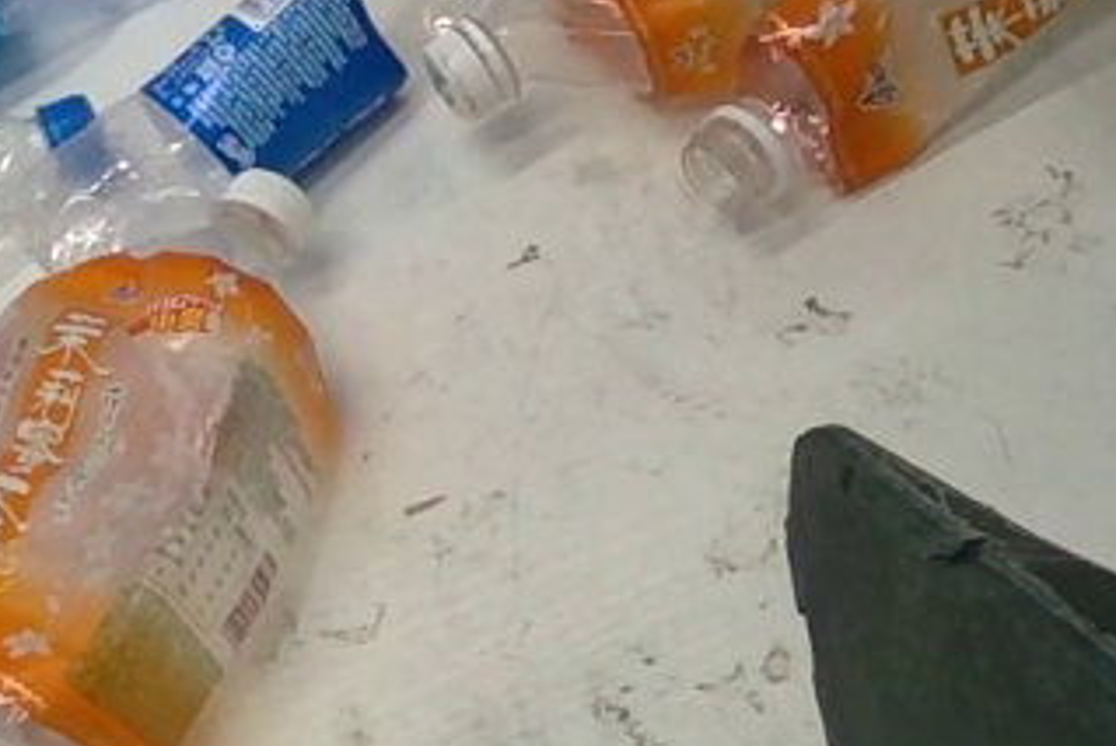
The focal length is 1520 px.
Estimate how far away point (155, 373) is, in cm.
41.3
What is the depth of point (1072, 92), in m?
0.45
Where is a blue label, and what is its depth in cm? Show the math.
Pixel: (288, 75)
Opposite edges: (208, 145), (365, 10)
Apparent size = √((365 − 208)² + (145 − 10)²) = 207 px
True size ≈ 7.1 cm
Distance = focal length × true size / apparent size = 1520 × 7.1 / 207 = 52.1 cm
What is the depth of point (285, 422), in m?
0.42
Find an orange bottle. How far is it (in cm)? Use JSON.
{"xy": [872, 50], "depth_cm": 42.6}
